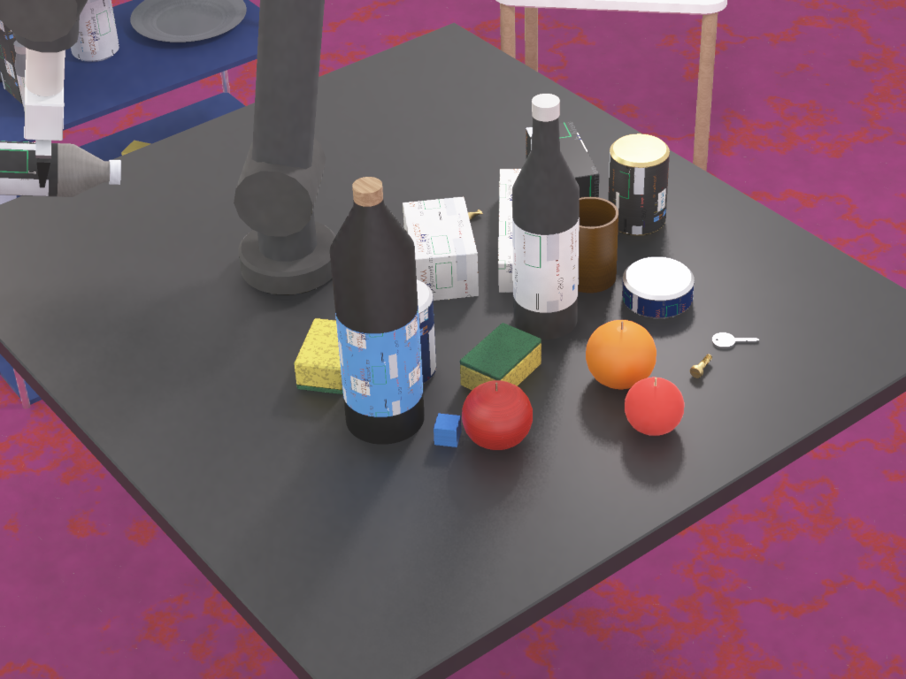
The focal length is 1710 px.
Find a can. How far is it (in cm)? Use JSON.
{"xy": [657, 287], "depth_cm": 201.8}
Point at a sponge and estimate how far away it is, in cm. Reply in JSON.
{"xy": [501, 357], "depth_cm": 192.2}
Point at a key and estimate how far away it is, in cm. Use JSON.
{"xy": [729, 340], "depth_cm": 198.6}
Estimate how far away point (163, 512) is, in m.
1.799
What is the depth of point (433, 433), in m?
1.856
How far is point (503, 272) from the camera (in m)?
2.059
